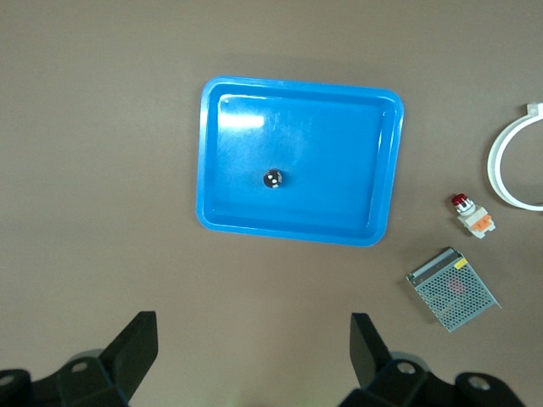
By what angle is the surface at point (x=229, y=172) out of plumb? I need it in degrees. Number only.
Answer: 90
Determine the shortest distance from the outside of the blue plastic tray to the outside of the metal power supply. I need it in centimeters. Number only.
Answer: 9.3
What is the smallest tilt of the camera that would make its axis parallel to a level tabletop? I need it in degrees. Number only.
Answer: 79
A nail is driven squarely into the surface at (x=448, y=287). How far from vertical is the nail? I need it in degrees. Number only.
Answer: 1
